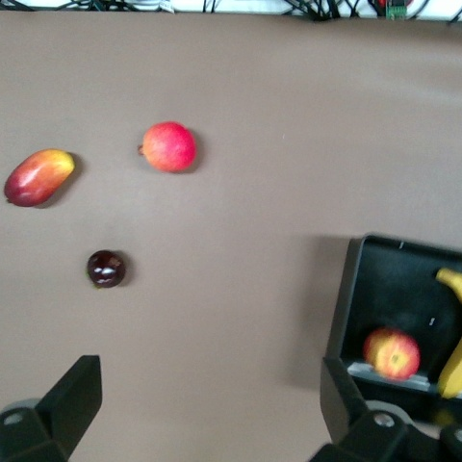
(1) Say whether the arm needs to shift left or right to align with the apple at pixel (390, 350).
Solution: right
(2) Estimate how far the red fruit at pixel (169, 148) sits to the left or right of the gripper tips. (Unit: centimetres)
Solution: 8.2 left
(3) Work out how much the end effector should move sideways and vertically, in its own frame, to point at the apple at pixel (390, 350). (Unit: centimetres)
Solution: 23.2 right / 13.4 down
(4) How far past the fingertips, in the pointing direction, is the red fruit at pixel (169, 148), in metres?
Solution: 0.386
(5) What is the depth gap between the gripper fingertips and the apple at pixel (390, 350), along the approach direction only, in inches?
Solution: 14.0
